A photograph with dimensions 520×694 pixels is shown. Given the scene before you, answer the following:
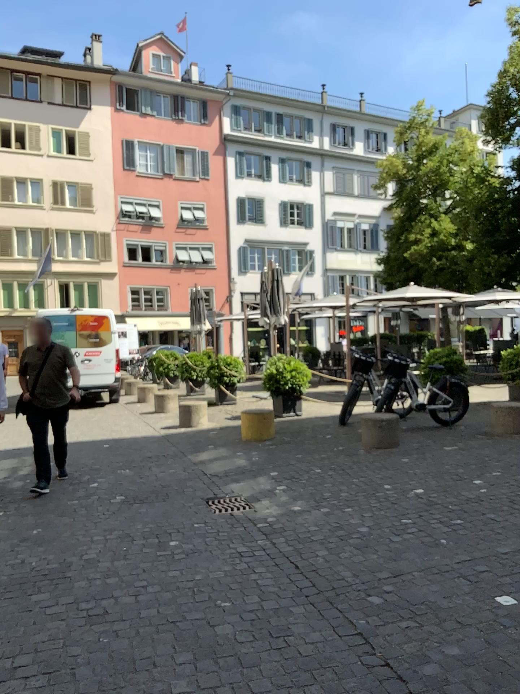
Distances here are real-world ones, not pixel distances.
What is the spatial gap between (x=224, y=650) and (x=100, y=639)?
61cm

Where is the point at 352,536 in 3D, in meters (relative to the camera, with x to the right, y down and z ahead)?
(0.65, 1.37, 4.16)

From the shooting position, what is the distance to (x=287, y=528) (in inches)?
174

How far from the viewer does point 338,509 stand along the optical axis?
4836 millimetres

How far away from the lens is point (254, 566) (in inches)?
145

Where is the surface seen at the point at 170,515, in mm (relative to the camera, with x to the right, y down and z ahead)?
(-751, 1411, 4836)

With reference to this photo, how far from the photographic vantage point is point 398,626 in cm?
286

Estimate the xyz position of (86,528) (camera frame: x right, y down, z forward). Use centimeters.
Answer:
(-135, 142, 452)

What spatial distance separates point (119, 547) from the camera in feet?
13.4

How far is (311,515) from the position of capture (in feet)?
15.5

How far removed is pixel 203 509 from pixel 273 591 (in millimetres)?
1760

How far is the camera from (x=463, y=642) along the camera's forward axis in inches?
105

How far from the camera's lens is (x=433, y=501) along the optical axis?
4.86 metres

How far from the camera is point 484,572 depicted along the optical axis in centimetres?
341
